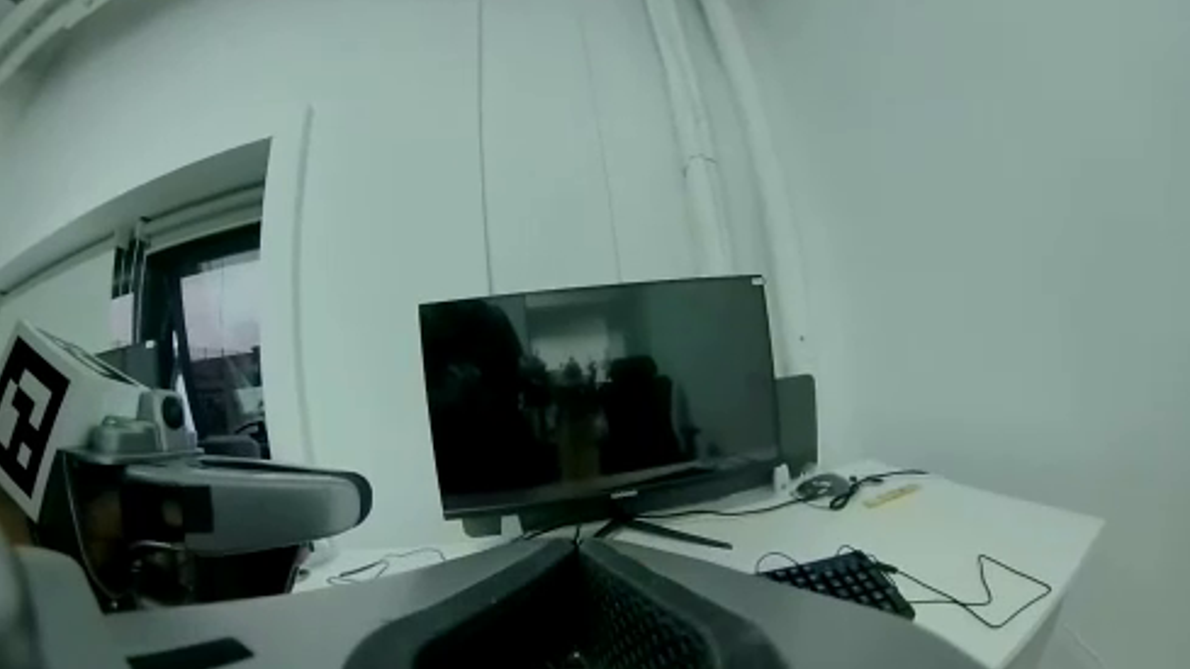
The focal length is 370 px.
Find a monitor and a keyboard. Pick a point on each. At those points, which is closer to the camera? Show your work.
Monitor: pixel (570, 405), depth ≈ 61.2 cm
Keyboard: pixel (852, 577), depth ≈ 37.4 cm
Depths: 37.4 < 61.2
Closer to the camera: keyboard
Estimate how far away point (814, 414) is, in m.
0.773
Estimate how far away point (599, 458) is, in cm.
61.4
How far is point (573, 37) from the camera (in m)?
0.885
